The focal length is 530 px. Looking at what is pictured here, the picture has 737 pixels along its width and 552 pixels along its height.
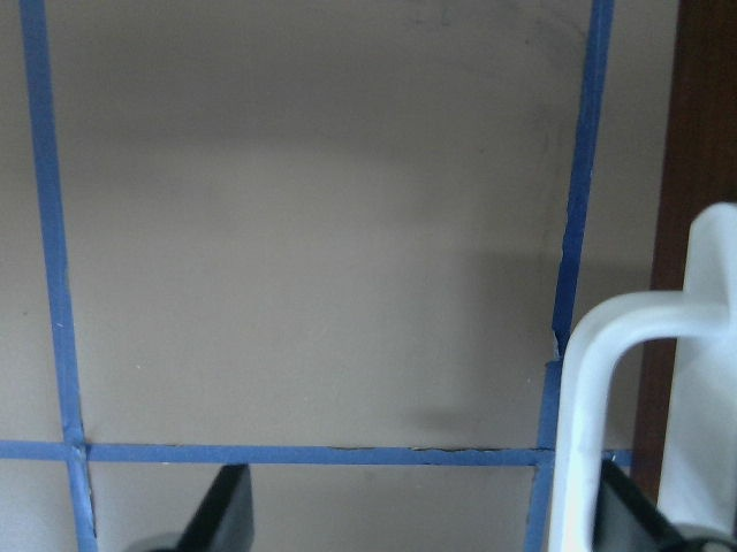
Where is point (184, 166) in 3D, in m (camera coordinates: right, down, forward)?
(-0.085, -0.048, 0.237)

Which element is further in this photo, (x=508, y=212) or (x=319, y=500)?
(x=319, y=500)

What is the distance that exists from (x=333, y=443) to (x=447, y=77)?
0.610 ft

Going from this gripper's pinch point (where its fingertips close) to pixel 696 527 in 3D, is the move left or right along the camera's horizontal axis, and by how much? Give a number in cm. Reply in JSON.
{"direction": "right", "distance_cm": 9.7}

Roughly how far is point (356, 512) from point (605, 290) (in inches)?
6.81

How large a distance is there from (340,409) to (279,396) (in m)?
0.03

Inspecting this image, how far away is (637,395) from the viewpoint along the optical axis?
0.910 feet

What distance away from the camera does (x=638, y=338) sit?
0.569 ft

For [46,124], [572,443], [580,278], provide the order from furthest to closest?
[580,278] → [46,124] → [572,443]

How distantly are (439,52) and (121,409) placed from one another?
0.23 meters

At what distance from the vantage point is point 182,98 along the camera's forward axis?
0.23 metres

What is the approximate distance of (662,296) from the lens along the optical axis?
178 millimetres

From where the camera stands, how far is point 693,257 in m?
0.18

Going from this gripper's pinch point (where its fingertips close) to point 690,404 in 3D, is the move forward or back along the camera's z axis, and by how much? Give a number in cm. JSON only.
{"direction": "forward", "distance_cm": 2.2}

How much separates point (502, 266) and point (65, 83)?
211mm

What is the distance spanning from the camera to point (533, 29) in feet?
0.76

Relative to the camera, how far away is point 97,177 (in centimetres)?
23.6

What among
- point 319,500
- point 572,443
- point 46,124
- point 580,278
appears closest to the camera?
point 572,443

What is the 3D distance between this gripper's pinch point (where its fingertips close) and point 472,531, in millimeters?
161

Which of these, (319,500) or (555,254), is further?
(319,500)

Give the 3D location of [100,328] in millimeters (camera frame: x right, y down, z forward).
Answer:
(-130, 26, 253)

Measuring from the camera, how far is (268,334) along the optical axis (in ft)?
0.85

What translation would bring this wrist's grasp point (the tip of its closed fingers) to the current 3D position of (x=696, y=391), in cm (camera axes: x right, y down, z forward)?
(9.8, -2.0, 2.0)

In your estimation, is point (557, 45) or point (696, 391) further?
point (557, 45)

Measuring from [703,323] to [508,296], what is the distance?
99 mm

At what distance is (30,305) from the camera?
0.814 ft

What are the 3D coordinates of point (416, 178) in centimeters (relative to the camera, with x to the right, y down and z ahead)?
(1.9, -4.3, 24.4)
